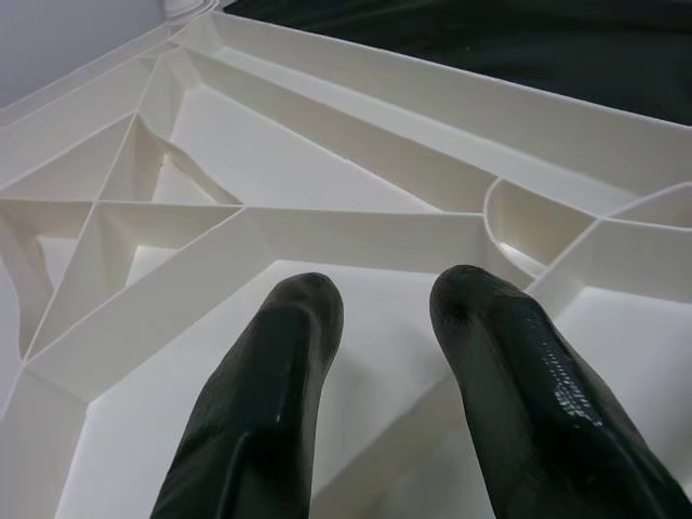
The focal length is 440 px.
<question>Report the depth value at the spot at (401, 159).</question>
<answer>18.9 cm.</answer>
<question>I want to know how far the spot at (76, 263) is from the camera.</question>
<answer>17.8 cm.</answer>
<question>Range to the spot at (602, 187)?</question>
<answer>16.3 cm.</answer>
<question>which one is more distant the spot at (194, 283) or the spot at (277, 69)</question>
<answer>The spot at (277, 69).</answer>
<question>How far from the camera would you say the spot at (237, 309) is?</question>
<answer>16.7 cm.</answer>
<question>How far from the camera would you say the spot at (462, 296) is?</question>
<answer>8.3 cm.</answer>
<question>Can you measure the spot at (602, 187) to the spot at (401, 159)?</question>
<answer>7.9 cm.</answer>
